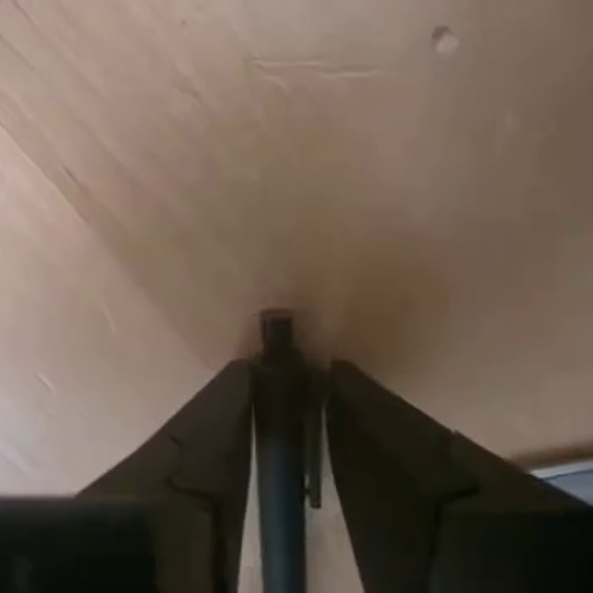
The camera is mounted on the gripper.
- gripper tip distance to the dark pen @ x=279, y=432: 16 millimetres.
